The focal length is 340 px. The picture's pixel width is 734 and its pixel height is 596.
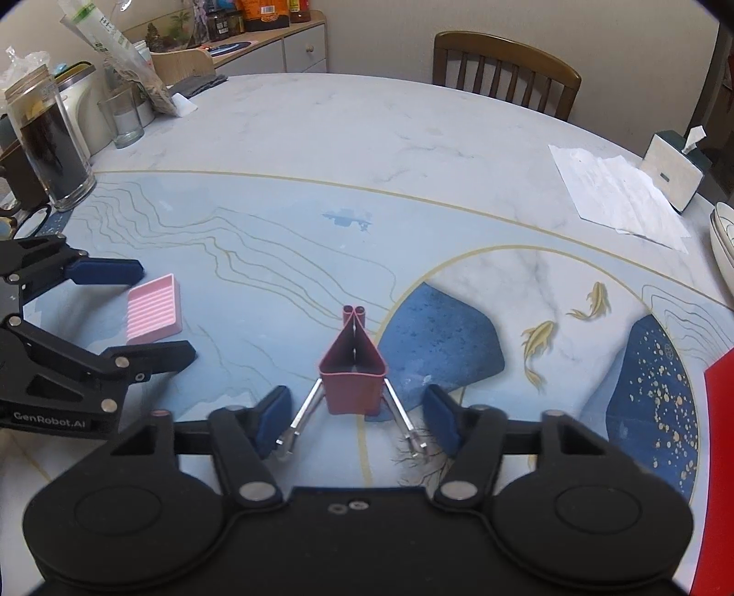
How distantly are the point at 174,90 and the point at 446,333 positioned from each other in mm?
609

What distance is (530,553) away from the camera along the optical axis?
3.8cm

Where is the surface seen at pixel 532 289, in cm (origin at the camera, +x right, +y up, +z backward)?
(11.5, 1.6, -20.7)

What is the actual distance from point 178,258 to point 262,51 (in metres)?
0.680

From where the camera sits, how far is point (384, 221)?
9.45 inches

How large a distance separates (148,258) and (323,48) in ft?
3.407

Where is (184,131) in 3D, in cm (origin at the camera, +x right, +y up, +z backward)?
(-22.3, 23.2, -35.0)

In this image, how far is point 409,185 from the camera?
0.266 metres

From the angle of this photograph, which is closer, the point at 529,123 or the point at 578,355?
the point at 578,355

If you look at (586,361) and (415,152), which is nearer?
(586,361)

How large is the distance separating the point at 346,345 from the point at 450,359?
0.080 m

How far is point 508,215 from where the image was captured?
24.8cm

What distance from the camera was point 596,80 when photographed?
68.6cm

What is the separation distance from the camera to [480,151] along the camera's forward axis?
11.99 inches

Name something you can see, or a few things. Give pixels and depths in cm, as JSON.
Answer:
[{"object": "red binder clip", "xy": [352, 374], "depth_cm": 11.3}, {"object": "table", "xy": [321, 138], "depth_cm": 31.5}]

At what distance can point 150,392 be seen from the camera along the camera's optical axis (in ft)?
0.543

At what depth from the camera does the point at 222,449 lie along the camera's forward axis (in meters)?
0.068
